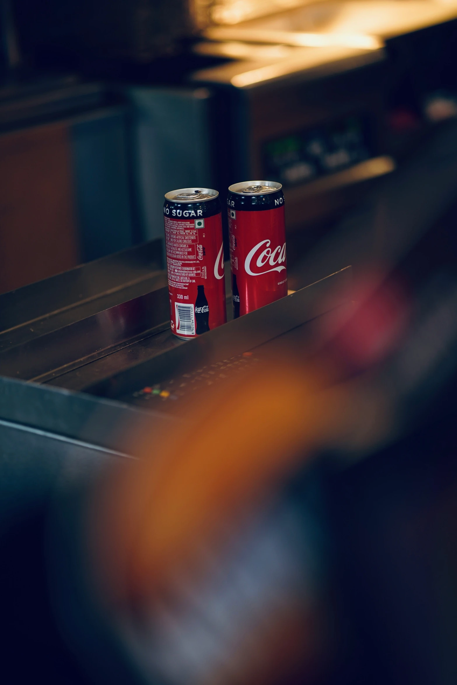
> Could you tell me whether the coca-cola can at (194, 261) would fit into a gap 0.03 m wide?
no
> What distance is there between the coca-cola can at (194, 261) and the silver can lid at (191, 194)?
0.073 m
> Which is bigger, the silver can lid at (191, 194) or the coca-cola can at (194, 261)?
the coca-cola can
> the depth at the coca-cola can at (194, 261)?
1.157 m
